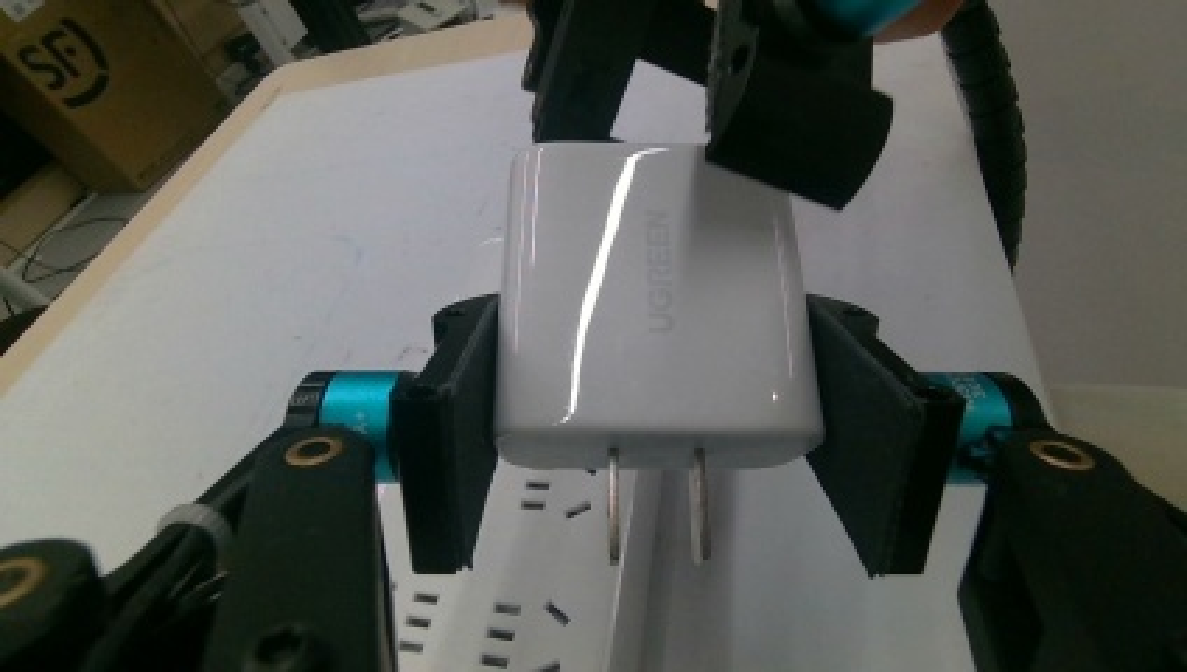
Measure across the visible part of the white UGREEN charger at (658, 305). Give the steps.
Physical size ≈ 4.1 cm
Edge pixels: (502, 305), (804, 305)
Apparent size = 804 − 502 = 302 px
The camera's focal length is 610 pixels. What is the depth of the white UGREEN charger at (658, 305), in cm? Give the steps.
Distance = focal length × physical size ÷ apparent size = 610 × 4.1 ÷ 302 = 8.3 cm
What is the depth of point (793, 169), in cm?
9.1
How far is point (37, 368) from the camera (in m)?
0.35
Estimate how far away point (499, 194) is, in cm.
33.8
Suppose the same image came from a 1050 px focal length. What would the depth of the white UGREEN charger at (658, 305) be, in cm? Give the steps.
Distance = focal length × physical size ÷ apparent size = 1050 × 4.1 ÷ 302 = 14.3 cm
